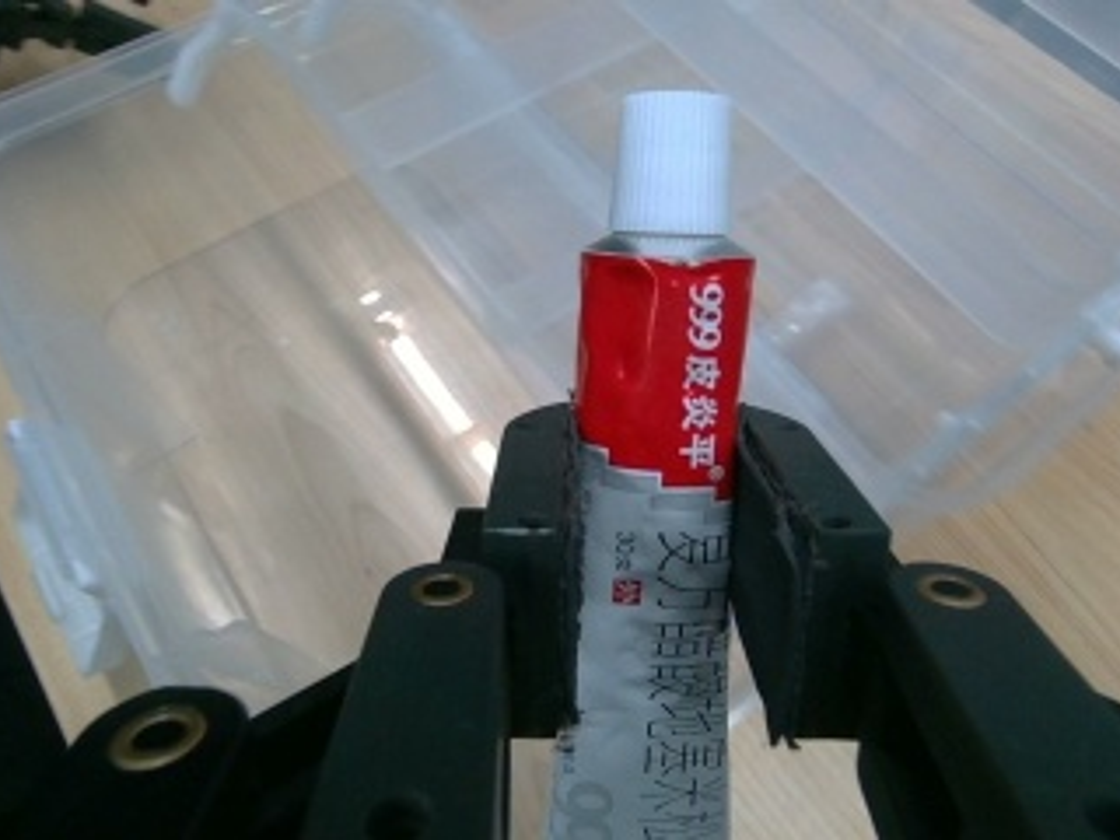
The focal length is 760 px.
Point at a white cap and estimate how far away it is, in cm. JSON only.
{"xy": [670, 201], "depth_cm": 9.2}
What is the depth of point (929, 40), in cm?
46.3
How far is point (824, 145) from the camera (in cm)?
42.1
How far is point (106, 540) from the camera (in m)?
0.207
